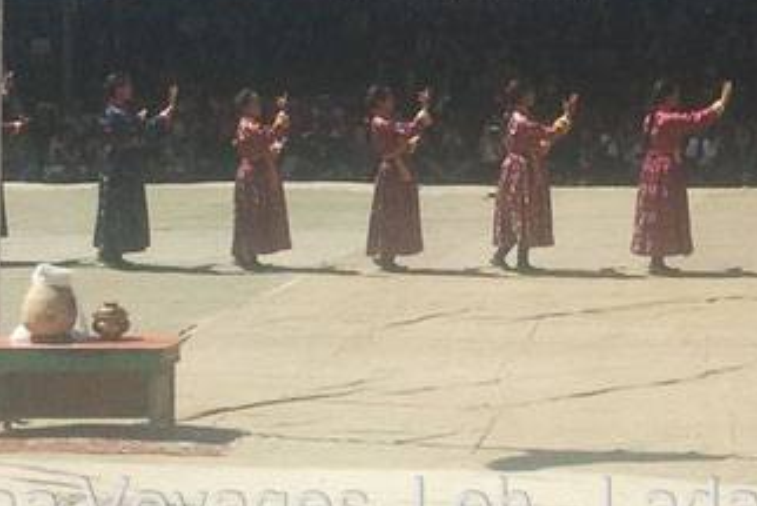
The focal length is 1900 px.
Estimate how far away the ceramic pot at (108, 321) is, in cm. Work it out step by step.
Endpoints: (90, 322), (131, 322)
Actual span ≈ 20.6 cm
Span in pixels = 131 - 90 = 41 px
Depth = focal length · actual span / span in pixels = 1900 · 20.6 / 41 = 954.6 cm
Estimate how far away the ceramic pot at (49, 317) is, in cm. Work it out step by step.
Endpoints: (20, 314), (78, 314)
Actual span ≈ 28.4 cm
Span in pixels = 78 - 20 = 58 px
Depth = focal length · actual span / span in pixels = 1900 · 28.4 / 58 = 930.3 cm
